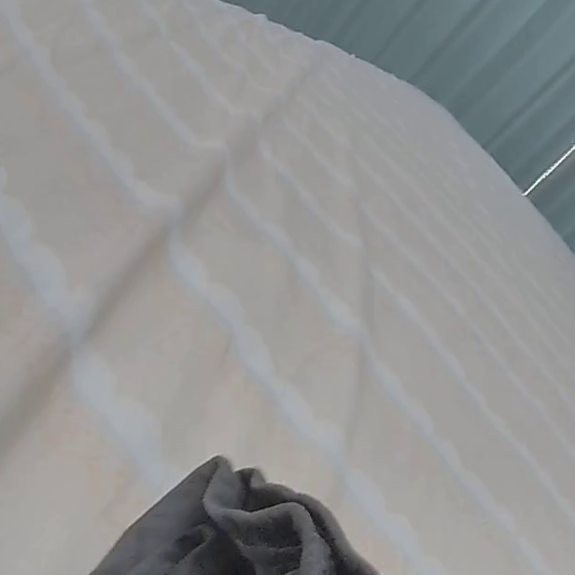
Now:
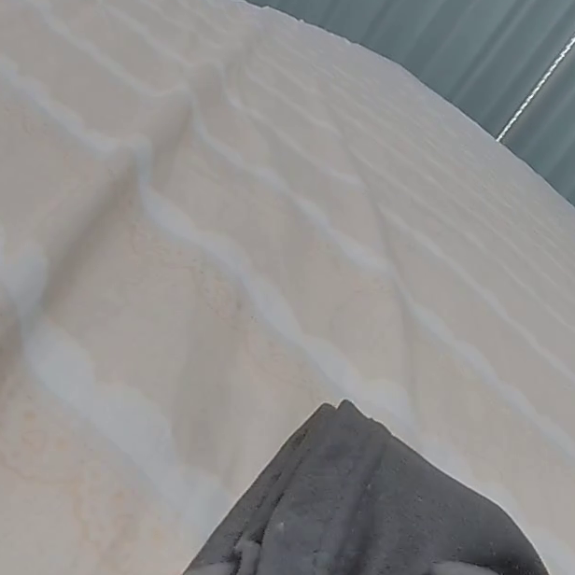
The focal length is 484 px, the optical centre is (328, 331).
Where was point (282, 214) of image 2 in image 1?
[281, 270]
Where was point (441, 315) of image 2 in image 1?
[398, 372]
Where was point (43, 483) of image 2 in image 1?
[73, 457]
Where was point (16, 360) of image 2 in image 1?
[65, 372]
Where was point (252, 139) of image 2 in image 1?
[272, 194]
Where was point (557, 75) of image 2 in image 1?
out of view
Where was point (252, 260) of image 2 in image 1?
[246, 311]
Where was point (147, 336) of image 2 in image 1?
[156, 365]
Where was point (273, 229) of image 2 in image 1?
[270, 284]
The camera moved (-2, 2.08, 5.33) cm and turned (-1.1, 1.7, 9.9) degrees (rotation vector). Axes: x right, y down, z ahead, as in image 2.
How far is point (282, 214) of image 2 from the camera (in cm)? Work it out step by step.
Same point in image 1: (281, 270)
Lens distortion: small
Without the rotation = (281, 270) rotated by (1.1, -1.7, -9.9) degrees = (256, 271)
Parallax in y = 271 - 214 = 57 px
Pixels from centre = 271 - 331 = -60 px
Depth = (focal length * move down - pixels from centre * move ahead) / parallax = (484 * 2.08 - (-60) * 5.33) / 57 = (1006.72 - (-319.8)) / 57 = 1326.52 / 57 = 23.3 cm
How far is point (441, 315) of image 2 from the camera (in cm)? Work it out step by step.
Same point in image 1: (398, 372)
Lens distortion: small
Without the rotation = (398, 372) rotated by (1.1, -1.7, -9.9) degrees = (389, 351)
Parallax in x = 389 - 441 = -52 px
Pixels from centre = 389 - 328 = 61 px
Depth = (focal length * move right - pixels from centre * move ahead) / parallax = (484 * (-2) - 61 * 5.33) / (-52) = (-968 - 325.13) / (-52) = -1293.13 / (-52) = 24.9 cm
